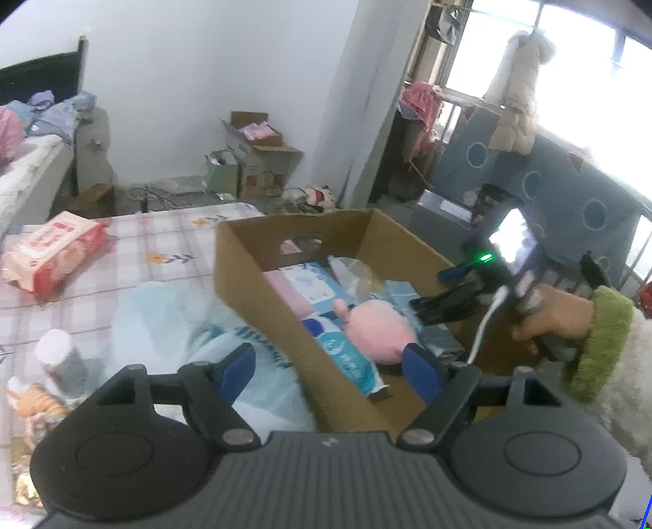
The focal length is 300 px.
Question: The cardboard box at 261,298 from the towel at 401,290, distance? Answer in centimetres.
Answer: Roughly 23.1 cm.

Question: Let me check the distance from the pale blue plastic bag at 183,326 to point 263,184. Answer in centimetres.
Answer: Roughly 164.9 cm.

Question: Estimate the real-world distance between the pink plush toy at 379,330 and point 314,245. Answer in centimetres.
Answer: Roughly 19.7 cm.

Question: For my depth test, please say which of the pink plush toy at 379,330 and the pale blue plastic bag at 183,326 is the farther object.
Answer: The pink plush toy.

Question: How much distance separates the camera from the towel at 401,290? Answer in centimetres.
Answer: Roughly 44.2 cm.

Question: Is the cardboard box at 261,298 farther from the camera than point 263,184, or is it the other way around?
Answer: Point 263,184.

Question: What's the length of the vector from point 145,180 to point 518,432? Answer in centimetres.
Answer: Roughly 205.2 cm.

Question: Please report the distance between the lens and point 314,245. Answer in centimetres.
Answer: Roughly 47.8 cm.

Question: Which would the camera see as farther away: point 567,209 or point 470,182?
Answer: Point 470,182.

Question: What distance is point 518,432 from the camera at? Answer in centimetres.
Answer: Roughly 5.3 cm.

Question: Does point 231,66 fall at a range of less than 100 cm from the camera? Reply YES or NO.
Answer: NO.

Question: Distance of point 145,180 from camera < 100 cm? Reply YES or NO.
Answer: NO.

